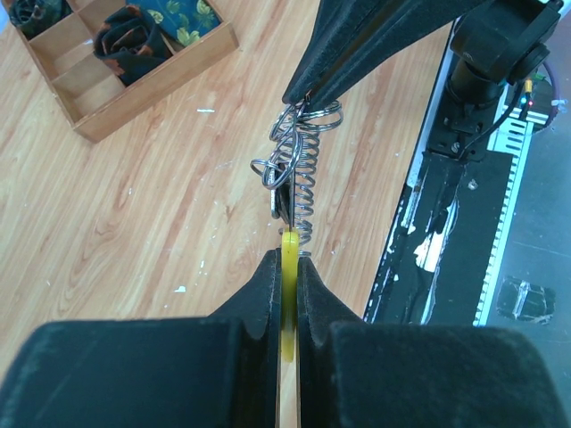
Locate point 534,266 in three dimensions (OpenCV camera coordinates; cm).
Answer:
(28.3, 5.7, 40.0)

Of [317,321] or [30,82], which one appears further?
[30,82]

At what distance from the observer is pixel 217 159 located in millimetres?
483

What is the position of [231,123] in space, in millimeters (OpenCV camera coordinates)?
(-84, -133, 493)

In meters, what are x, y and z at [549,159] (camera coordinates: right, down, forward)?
(0.320, -0.072, 0.426)

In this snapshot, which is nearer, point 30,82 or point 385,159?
point 385,159

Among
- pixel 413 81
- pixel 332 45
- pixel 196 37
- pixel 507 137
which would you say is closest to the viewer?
pixel 332 45

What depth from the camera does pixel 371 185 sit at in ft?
1.469

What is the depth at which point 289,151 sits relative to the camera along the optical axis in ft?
0.470

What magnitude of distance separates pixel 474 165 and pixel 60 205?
0.568 m

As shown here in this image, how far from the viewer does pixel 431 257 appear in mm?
418

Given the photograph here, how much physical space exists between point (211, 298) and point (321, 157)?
0.231 meters

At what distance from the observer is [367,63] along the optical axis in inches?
4.70

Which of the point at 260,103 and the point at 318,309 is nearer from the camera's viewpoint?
the point at 318,309

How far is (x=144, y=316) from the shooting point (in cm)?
44.6

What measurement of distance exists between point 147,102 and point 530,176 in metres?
0.523

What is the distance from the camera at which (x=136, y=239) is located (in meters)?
0.471

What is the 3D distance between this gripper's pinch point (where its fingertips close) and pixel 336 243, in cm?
29.3

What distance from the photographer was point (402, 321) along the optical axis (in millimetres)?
406

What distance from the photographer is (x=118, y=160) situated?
19.78 inches

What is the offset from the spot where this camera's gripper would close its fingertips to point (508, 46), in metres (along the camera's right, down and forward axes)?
(0.205, -0.179, 0.174)

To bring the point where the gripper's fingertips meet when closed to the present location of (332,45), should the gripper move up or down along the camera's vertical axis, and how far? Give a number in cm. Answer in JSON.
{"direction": "up", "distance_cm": 7.7}

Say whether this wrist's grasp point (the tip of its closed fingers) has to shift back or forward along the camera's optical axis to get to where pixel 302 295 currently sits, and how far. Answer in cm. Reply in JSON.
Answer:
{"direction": "back", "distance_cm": 5.3}

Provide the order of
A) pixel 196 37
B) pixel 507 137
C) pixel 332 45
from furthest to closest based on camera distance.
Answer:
pixel 196 37, pixel 507 137, pixel 332 45

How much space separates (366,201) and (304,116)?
0.321 m

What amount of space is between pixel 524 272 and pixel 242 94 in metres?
0.429

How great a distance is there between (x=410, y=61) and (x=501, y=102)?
0.131 meters
